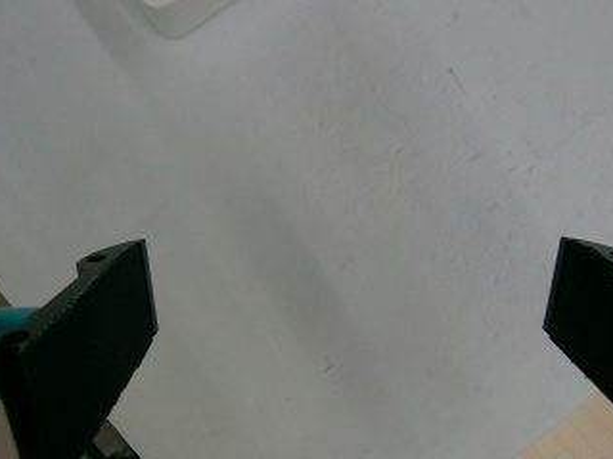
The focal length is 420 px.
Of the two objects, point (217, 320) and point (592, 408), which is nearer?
point (217, 320)

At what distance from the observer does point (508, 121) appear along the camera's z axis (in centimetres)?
20.9

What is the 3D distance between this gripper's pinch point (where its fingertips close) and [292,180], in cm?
9.4

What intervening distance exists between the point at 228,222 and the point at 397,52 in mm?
117

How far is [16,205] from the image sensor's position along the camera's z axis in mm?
189

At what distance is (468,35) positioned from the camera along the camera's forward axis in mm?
206

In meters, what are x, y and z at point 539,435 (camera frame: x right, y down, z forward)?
(0.121, 0.107, 0.216)

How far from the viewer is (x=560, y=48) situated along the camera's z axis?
21.1cm

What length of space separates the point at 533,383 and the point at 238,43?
0.23m

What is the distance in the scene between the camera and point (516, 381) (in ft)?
0.70

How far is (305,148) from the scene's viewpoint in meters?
0.20

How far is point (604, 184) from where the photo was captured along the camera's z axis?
0.21m

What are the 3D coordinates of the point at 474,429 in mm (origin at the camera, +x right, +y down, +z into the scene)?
(85, 102, 211)

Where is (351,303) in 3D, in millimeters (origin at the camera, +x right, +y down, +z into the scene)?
(22, 36, 204)

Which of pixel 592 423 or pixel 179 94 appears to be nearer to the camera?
pixel 179 94

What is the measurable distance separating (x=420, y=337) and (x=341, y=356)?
40 mm

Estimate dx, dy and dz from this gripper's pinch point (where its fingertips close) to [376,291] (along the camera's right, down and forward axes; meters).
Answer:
(0.026, 0.022, 0.092)

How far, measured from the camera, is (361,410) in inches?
8.09

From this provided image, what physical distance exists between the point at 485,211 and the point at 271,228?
108 mm

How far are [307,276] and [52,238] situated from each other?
12.0cm

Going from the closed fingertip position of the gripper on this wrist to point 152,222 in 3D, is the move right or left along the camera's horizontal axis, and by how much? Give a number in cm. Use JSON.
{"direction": "left", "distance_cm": 8.0}

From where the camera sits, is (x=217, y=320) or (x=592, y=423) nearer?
(x=217, y=320)

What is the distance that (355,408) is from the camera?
0.674 feet

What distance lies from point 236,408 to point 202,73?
0.16 metres

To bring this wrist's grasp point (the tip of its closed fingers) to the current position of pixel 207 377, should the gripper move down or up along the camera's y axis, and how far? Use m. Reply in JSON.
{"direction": "down", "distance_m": 0.063}
